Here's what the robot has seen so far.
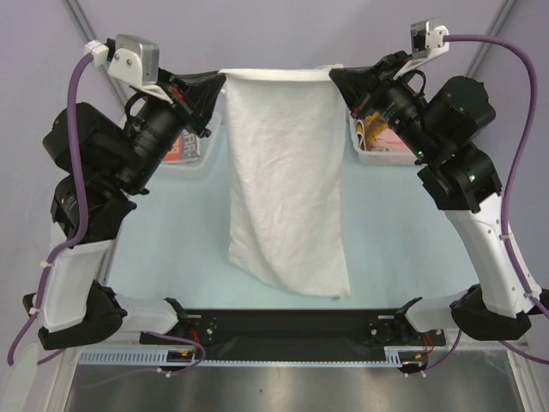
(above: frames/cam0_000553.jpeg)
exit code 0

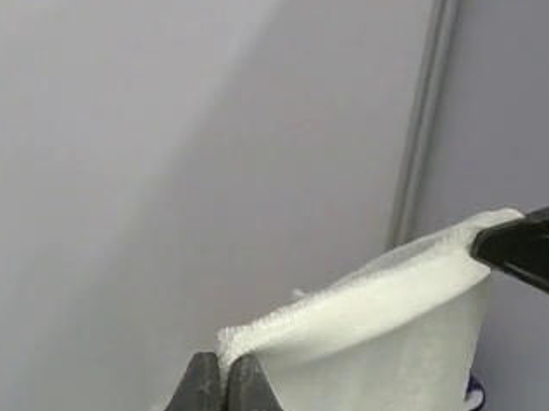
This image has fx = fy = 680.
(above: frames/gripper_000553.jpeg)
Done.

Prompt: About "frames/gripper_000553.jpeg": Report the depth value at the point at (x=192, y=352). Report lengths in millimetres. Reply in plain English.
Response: Estimated at 915 millimeters.

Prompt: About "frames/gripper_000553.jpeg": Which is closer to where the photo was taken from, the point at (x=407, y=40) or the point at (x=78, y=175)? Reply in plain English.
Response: The point at (x=78, y=175), I think.

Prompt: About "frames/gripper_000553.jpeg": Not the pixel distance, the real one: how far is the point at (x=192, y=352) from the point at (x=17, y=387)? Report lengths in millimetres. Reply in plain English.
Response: Roughly 246 millimeters in a straight line.

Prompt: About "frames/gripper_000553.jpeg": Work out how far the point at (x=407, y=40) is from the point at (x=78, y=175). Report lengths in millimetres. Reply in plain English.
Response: It comes to 476 millimeters.

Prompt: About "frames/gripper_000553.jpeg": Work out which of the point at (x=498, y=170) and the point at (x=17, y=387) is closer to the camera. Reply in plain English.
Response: Closer: the point at (x=17, y=387)

